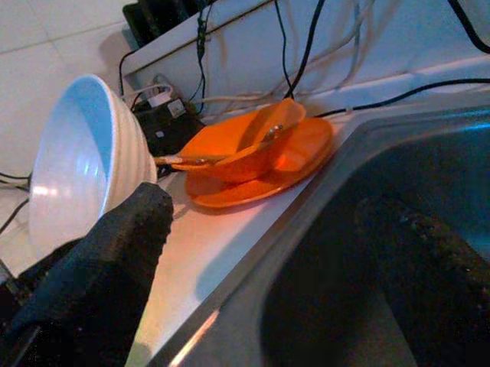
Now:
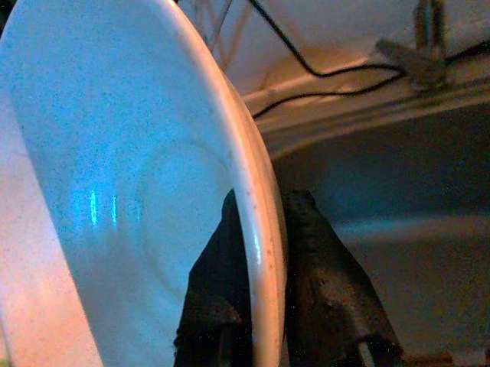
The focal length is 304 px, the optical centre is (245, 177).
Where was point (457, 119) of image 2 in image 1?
out of view
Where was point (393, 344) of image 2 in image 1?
on the gripper
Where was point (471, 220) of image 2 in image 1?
out of view
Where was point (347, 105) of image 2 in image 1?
out of view
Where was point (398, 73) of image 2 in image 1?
out of view
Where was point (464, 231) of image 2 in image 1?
out of view
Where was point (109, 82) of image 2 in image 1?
out of view
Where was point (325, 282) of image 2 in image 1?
on the gripper
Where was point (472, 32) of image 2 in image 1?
out of view
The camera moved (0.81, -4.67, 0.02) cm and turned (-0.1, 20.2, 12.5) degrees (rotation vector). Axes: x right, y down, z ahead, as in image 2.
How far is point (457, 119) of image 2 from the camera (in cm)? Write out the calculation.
In image 1: out of view, so can't triangulate
Depth by eye ≈ 31.5 cm
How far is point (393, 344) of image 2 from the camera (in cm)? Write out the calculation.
In image 1: it moves with the camera, so can't triangulate
Depth by eye ≈ 5.4 cm
